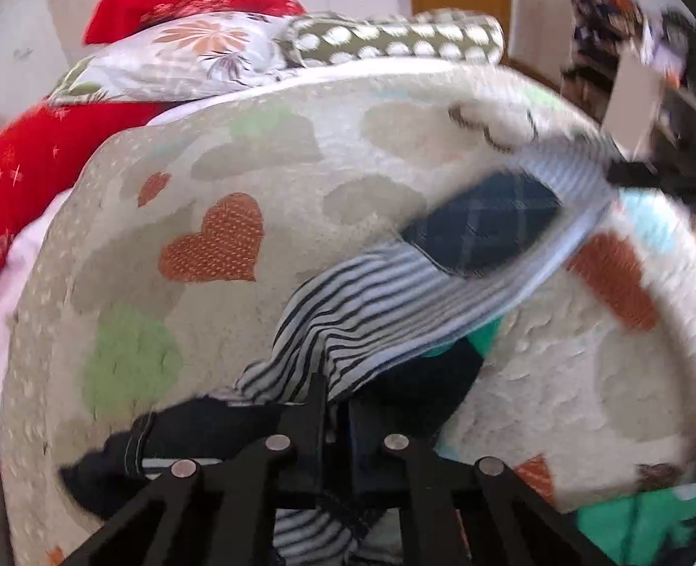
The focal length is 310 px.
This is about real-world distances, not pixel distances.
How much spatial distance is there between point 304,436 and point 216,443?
5.4cm

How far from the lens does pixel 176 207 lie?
0.765 ft

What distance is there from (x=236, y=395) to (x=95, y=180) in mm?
390

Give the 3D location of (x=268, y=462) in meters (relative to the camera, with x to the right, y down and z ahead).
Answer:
(-0.020, 0.045, 0.065)

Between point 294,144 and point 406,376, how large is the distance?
23.2 centimetres

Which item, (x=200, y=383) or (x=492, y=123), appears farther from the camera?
(x=492, y=123)

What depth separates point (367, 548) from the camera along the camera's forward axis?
0.306 feet

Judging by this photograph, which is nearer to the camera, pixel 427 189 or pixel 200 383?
pixel 200 383

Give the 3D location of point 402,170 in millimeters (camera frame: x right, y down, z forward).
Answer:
(44, -91, 231)

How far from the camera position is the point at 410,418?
121 mm

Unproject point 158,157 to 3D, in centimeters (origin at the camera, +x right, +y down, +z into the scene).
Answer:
(-22.1, -15.2, 28.8)

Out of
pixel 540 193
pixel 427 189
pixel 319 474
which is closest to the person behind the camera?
pixel 319 474

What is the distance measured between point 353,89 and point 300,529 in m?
0.436

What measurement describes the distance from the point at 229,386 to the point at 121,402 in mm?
81

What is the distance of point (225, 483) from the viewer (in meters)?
0.057

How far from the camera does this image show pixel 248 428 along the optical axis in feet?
0.366

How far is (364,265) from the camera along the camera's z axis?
0.148 metres

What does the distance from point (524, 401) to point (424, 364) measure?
0.198 ft

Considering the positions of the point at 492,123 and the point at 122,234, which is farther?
the point at 492,123

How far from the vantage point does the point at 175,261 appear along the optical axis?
0.657 ft

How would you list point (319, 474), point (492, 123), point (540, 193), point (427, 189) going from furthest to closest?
point (492, 123) → point (427, 189) → point (540, 193) → point (319, 474)

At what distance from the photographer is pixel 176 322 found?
0.171 metres

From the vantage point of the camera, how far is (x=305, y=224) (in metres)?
0.204
